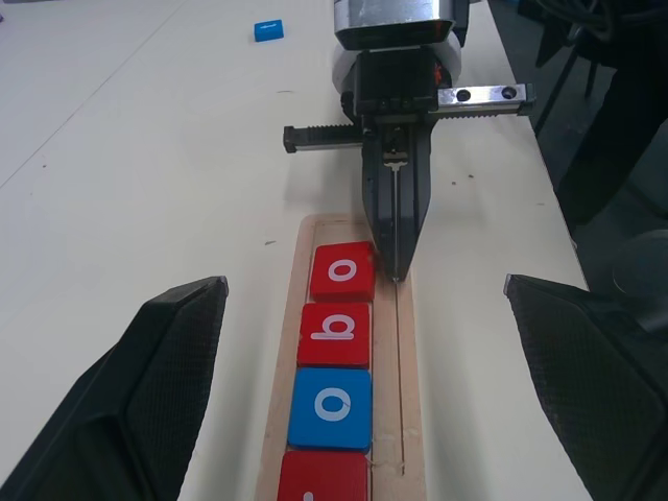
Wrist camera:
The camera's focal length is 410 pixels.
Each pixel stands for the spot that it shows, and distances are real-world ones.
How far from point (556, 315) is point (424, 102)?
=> Roughly 0.117 m.
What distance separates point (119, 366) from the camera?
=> Roughly 0.064 m.
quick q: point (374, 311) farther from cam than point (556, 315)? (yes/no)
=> Yes.
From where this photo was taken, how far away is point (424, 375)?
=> Roughly 0.172 m.
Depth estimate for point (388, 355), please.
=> Roughly 0.176 m.
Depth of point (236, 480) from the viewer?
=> Roughly 0.154 m.
